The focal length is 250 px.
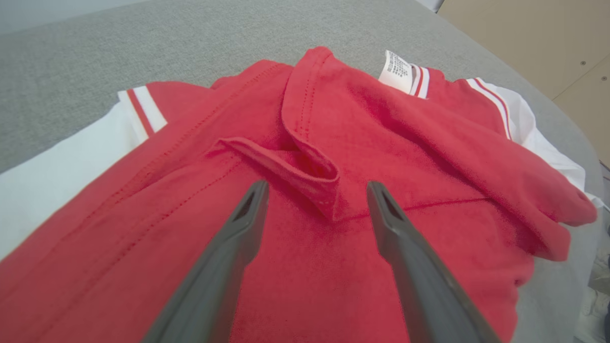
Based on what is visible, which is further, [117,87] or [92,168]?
[117,87]

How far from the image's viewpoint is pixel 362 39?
25.6cm

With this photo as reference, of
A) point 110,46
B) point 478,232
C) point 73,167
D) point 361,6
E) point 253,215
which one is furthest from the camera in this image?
point 361,6

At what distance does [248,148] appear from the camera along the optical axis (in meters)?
0.12

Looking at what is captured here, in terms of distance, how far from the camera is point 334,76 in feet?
0.51

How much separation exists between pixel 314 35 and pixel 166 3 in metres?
0.13

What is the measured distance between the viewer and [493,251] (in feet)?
0.45

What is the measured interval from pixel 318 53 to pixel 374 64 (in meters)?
0.09

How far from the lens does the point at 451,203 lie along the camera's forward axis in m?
0.15

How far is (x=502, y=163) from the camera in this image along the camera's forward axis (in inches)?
5.87

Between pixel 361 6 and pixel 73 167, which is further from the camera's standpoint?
pixel 361 6

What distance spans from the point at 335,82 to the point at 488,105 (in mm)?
149

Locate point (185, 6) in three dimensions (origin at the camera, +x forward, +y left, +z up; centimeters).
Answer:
(21.9, 10.5, 14.7)

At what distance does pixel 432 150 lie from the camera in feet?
0.49

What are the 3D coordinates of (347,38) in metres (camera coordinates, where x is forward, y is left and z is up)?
(0.249, -0.043, 0.135)

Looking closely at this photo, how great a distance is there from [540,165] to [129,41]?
29.7 centimetres

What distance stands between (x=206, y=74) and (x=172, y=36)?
0.05 meters

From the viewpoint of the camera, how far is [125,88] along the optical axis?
0.15 metres

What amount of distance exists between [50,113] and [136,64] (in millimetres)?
58

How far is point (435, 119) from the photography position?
0.16 meters

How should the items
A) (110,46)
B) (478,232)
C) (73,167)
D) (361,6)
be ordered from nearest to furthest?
1. (73,167)
2. (478,232)
3. (110,46)
4. (361,6)

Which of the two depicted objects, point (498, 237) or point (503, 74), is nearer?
point (498, 237)

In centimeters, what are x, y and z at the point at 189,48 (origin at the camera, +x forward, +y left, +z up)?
(18.4, 8.6, 9.2)
